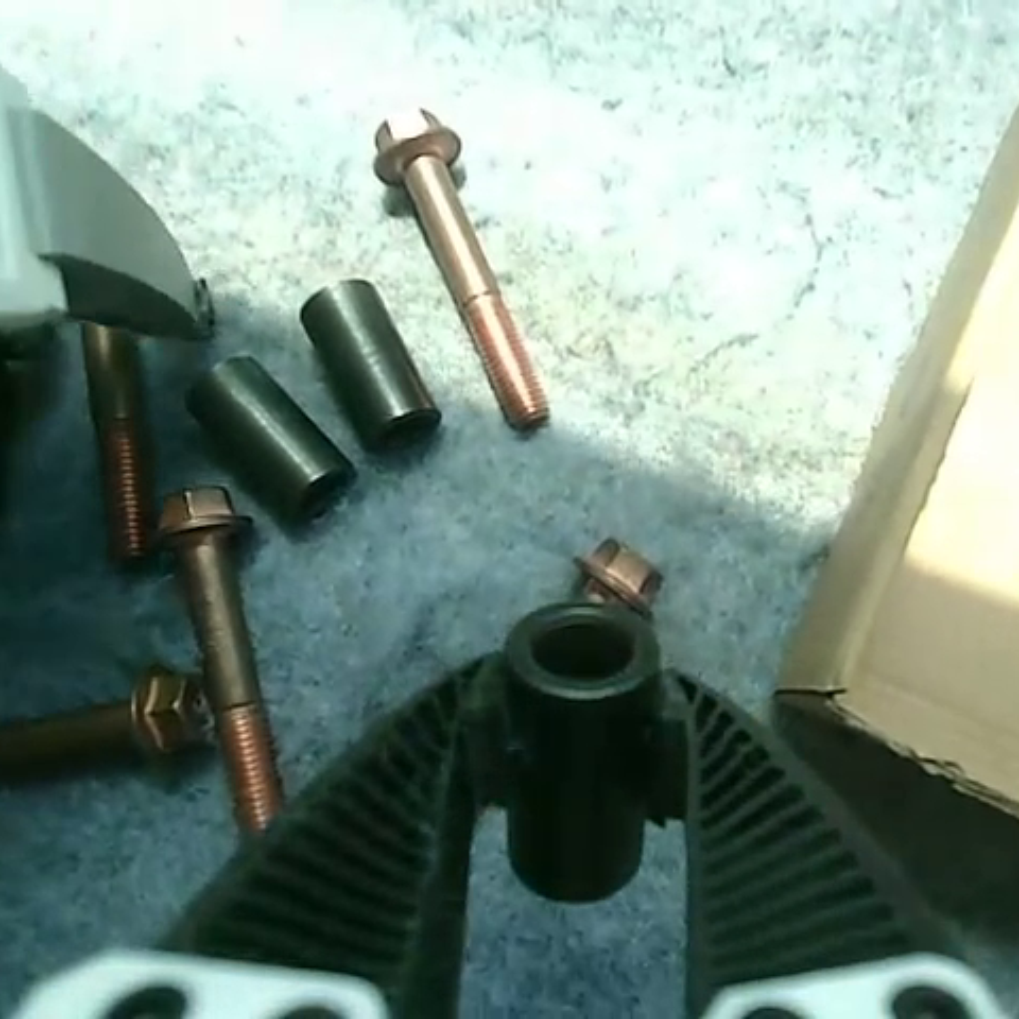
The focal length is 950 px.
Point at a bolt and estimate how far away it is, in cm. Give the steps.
Location: (419, 149)
Endpoints: (396, 115), (545, 396)
Span in the image = √((545 − 396)² + (396 − 115)²) = 318 px
True span ≈ 6.9 cm
Depth = focal length × true span / span in the image = 950 × 6.9 / 318 = 20.6 cm
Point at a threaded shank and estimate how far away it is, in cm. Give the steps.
Location: (516, 387)
Endpoints: (478, 295), (534, 428)
Span in the image = √((534 − 478)² + (428 − 295)²) = 144 px
True span ≈ 3.2 cm
Depth = focal length × true span / span in the image = 950 × 3.2 / 144 = 21.1 cm
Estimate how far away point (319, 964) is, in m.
0.077
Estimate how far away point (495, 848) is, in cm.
19.4
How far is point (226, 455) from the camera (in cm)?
21.0
